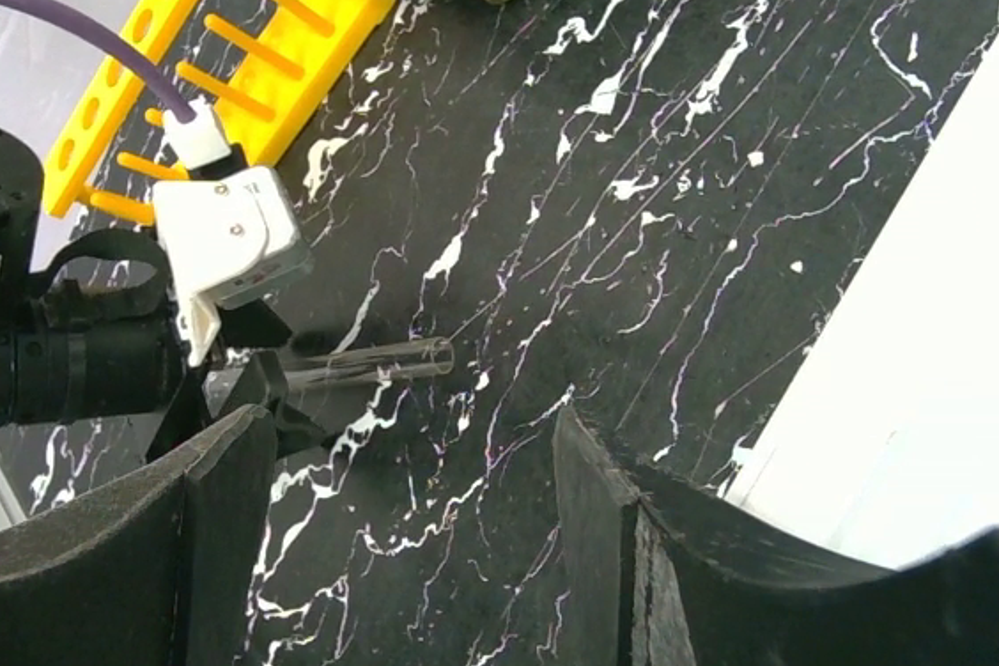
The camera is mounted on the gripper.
How far laterally do the gripper fingers have to travel to be aligned with the yellow holed rack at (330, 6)? A rough figure will do.
Left by 0.06 meters.

Along the direction of approach, how far does the yellow holed rack lie ahead of the tips? A rough figure will do.
0.37 meters.

